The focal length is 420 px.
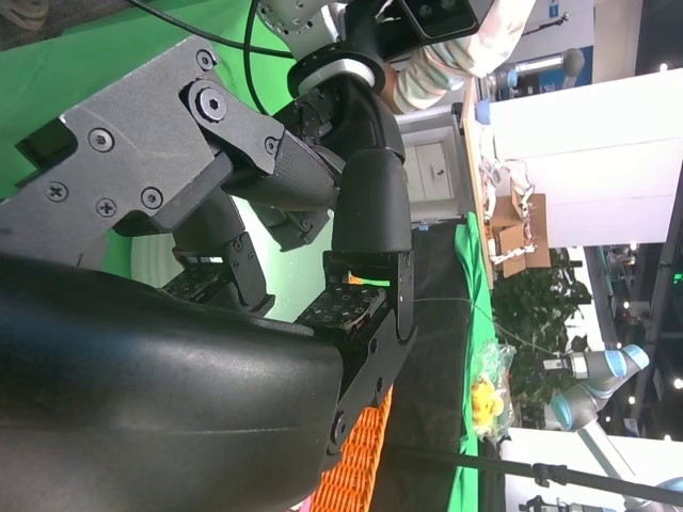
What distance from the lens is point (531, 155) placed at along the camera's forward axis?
224.8 cm

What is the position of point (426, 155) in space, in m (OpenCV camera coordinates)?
(0.412, -0.516, 2.150)

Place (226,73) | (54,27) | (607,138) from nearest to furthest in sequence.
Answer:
1. (226,73)
2. (54,27)
3. (607,138)

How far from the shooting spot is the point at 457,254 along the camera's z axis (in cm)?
128.2

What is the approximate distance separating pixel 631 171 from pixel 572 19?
197.1cm

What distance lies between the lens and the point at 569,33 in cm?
346.2

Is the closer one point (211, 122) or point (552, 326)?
point (211, 122)

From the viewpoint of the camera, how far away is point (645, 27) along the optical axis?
339.8 centimetres

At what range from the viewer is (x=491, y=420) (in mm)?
1075

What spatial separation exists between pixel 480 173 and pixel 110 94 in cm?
216.1

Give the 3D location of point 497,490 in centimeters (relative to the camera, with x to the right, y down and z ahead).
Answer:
(43.8, 68.3, 119.0)

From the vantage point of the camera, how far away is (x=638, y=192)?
88.16 inches

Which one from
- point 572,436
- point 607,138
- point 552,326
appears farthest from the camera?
point 552,326

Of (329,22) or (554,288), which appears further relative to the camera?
(554,288)

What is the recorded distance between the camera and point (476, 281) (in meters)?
1.242

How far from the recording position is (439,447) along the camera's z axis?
2.936 feet

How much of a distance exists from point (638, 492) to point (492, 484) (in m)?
0.468

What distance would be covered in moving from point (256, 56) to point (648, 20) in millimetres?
4232

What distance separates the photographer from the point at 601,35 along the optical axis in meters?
3.493

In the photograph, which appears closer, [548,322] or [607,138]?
[607,138]

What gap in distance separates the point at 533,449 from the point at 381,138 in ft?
6.166

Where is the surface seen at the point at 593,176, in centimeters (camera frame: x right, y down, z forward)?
(134.4, -42.6, 223.6)

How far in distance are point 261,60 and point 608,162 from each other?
2.269 m
